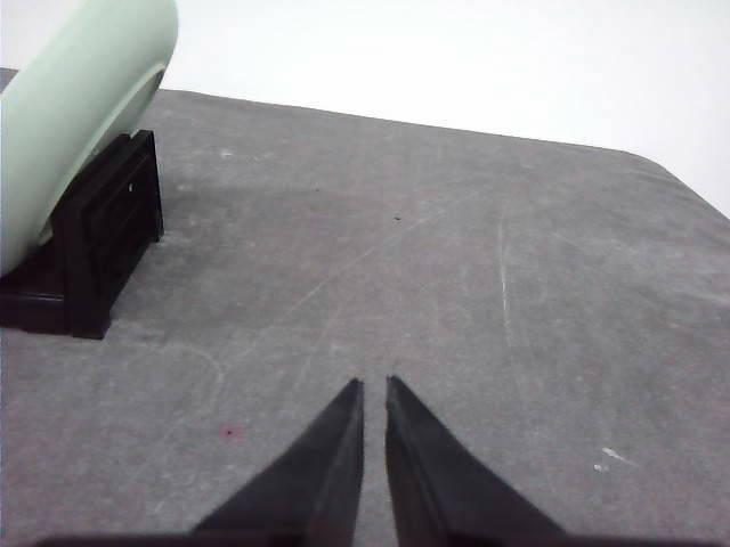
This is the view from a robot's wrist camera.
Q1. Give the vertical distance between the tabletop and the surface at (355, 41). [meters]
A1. 0.089

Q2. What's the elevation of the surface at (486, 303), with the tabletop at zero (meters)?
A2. 0.000

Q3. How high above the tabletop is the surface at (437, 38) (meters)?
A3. 0.105

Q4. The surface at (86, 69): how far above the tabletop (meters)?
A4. 0.143

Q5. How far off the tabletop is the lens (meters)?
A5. 0.205

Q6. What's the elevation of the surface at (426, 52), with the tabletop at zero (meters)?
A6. 0.088

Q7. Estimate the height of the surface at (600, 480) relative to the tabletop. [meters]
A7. 0.000

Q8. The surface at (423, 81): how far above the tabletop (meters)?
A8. 0.055

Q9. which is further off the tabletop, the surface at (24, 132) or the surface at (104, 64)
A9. surface at (104, 64)

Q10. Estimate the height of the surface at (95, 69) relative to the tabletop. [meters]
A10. 0.143

